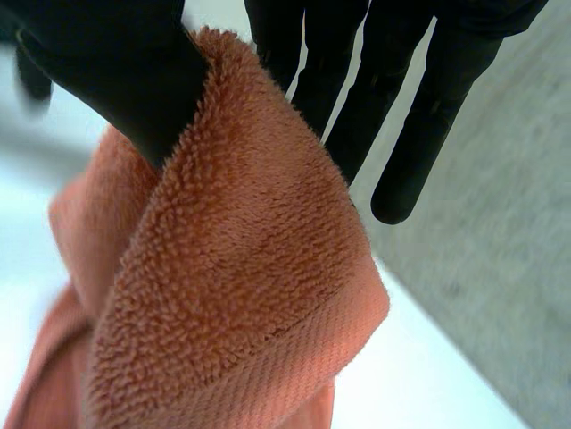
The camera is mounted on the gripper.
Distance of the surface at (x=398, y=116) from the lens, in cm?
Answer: The surface at (x=398, y=116) sits about 70.2 cm away.
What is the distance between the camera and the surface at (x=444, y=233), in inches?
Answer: 25.5 in or so.
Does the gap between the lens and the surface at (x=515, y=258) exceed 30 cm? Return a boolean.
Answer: true
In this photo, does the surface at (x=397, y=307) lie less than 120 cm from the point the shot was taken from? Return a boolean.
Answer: true
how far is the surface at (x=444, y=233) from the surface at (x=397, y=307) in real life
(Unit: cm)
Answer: I'd say 16.1 cm.
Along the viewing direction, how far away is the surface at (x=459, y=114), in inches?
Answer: I'd say 24.9 in.
